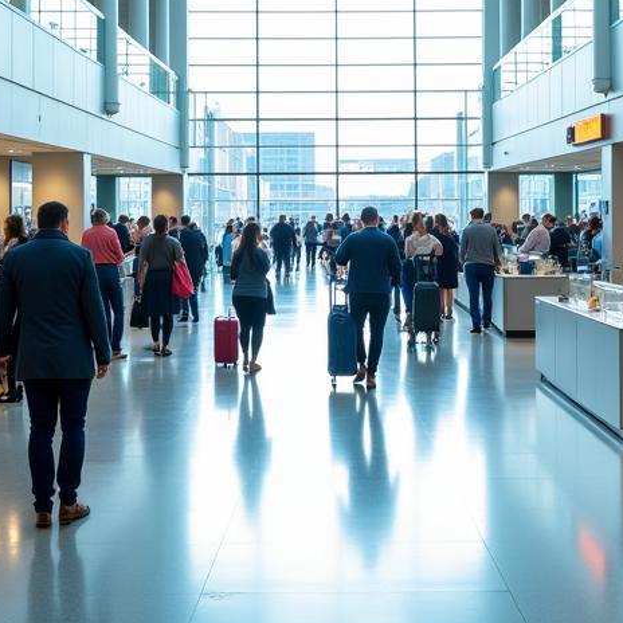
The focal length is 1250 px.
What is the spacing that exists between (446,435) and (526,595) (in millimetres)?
4121

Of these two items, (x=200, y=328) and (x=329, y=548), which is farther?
(x=200, y=328)

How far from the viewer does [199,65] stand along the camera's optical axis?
39.3 meters

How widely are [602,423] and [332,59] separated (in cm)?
3054

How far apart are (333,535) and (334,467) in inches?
71.9

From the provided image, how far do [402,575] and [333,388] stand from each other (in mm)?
6644

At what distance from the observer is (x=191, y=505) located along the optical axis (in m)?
7.66

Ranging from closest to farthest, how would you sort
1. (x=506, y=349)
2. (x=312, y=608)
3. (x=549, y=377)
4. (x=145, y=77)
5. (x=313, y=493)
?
(x=312, y=608) < (x=313, y=493) < (x=549, y=377) < (x=506, y=349) < (x=145, y=77)

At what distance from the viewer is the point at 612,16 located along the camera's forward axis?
19.1 meters

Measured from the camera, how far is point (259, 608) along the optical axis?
5.67 meters

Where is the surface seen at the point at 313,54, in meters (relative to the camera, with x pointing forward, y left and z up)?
(39.62, -0.06, 8.28)

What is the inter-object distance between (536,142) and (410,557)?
21.7m

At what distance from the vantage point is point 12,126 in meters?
17.3

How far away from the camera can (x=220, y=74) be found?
3957 centimetres

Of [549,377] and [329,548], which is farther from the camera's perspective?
[549,377]

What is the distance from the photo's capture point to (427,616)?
5.53 meters

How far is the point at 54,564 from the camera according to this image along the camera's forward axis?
6397 millimetres

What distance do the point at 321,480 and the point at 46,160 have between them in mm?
15390

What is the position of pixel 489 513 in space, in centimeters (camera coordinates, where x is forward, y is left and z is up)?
(738, -103, -116)

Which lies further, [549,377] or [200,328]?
[200,328]

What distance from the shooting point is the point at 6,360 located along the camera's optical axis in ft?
24.3

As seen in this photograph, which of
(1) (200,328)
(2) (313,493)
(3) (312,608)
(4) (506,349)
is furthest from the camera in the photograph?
(1) (200,328)

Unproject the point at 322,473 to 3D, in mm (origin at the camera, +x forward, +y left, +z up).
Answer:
(8582, -81, -1076)
